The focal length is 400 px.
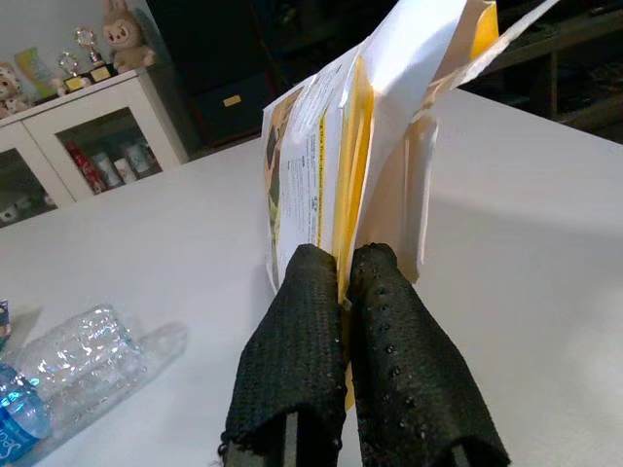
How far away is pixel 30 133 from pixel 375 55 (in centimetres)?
136.3

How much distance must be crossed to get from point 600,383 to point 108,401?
261mm

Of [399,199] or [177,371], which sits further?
[177,371]

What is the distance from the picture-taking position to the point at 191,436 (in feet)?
0.658

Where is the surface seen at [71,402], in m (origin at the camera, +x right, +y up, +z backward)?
(-0.144, -0.103, -0.231)

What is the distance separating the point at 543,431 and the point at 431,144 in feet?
0.395

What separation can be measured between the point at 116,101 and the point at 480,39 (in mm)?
1223

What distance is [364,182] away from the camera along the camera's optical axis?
8.9 cm

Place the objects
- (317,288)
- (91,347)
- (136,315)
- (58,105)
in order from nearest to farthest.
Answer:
(317,288) → (91,347) → (136,315) → (58,105)

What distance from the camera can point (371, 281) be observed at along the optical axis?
0.079 metres

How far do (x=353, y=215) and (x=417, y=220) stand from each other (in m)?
0.040

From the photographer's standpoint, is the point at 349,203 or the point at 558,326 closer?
the point at 349,203

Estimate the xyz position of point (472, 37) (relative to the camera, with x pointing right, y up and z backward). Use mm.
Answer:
(36, 44, -89)

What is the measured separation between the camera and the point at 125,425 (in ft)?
0.723

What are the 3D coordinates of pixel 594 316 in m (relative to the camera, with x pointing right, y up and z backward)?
(0.133, -0.041, -0.184)

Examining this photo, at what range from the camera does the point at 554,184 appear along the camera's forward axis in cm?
28.7

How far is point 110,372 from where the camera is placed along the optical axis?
244 mm

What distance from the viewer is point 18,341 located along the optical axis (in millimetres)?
346

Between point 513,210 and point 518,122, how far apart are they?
179mm

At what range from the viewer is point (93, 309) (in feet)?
0.830

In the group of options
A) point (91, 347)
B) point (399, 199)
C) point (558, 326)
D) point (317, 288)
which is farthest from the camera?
point (91, 347)

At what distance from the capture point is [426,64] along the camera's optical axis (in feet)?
0.287

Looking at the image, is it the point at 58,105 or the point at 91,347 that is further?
the point at 58,105
